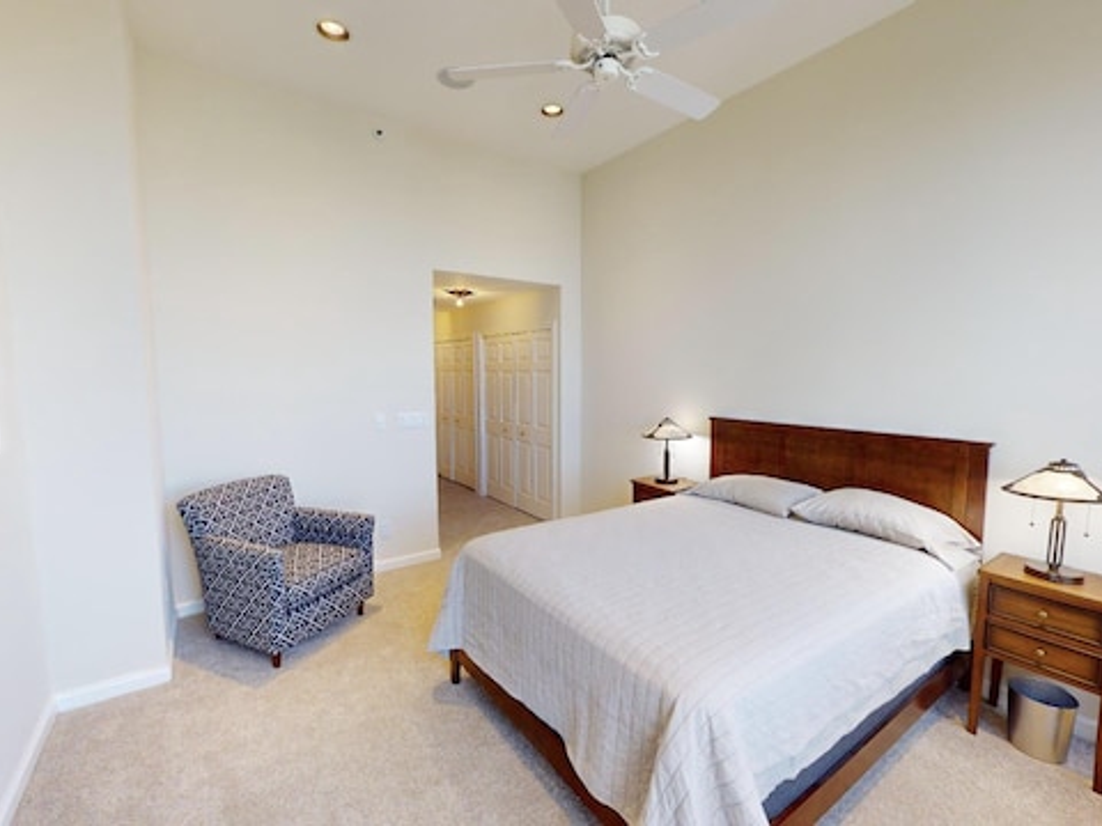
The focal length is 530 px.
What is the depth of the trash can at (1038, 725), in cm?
211.3
